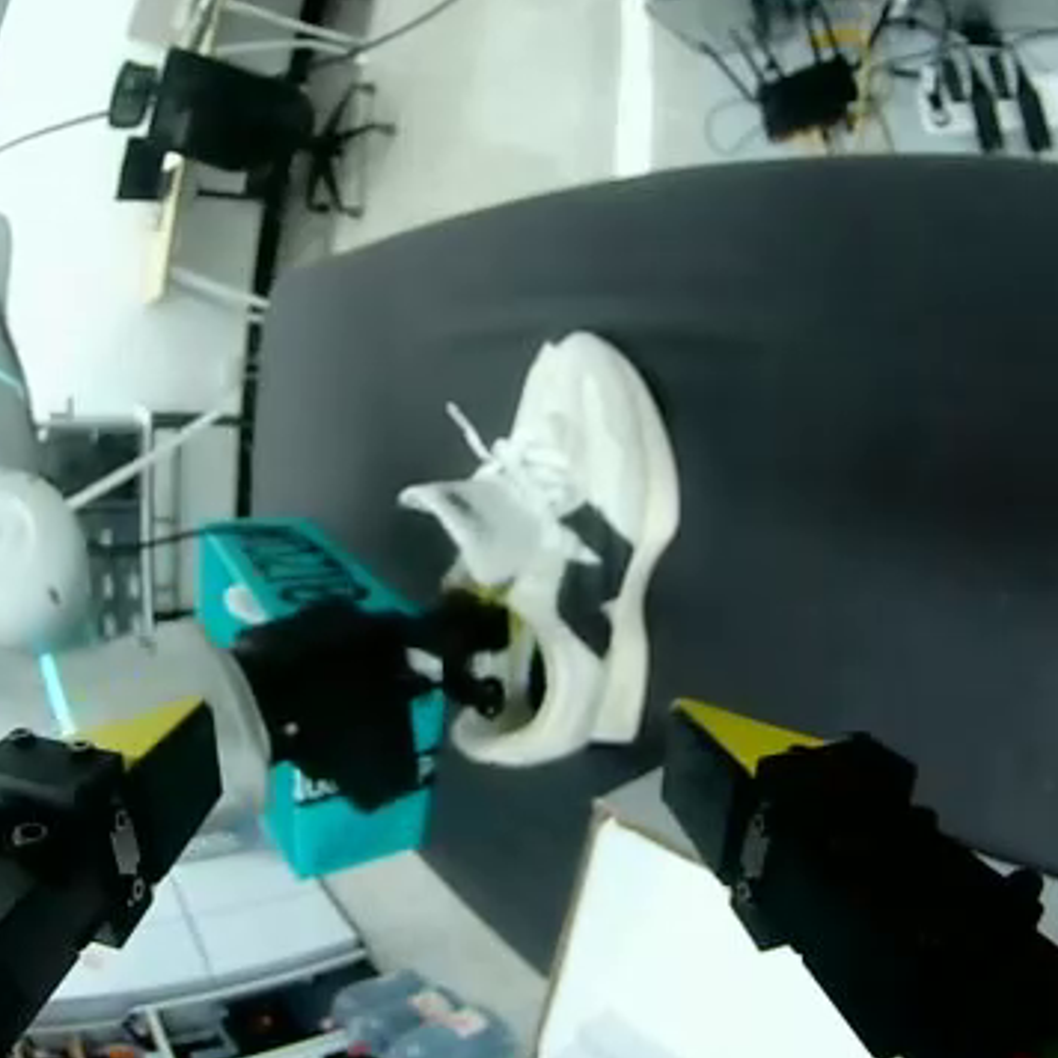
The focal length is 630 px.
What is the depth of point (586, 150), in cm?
141.1
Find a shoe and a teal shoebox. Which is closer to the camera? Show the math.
Shoe: at (566, 518), depth ≈ 39.7 cm
Teal shoebox: at (260, 569), depth ≈ 68.7 cm
Depths: 39.7 < 68.7
Answer: shoe
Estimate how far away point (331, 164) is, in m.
2.451
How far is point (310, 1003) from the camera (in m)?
2.160
